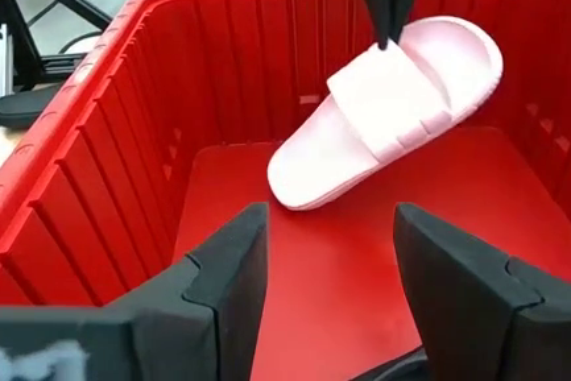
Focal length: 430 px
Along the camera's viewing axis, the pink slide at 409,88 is 33 centimeters out.
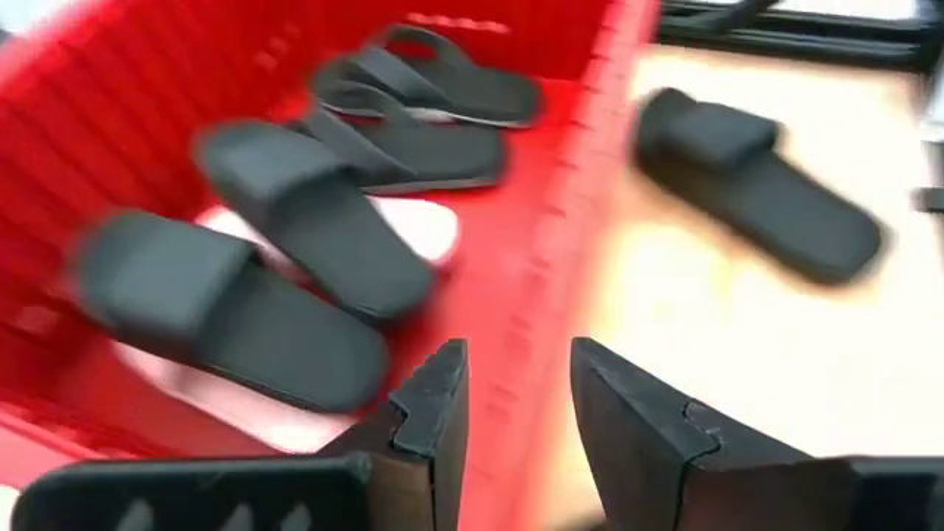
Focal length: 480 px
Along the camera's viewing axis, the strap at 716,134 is 42 centimeters out.
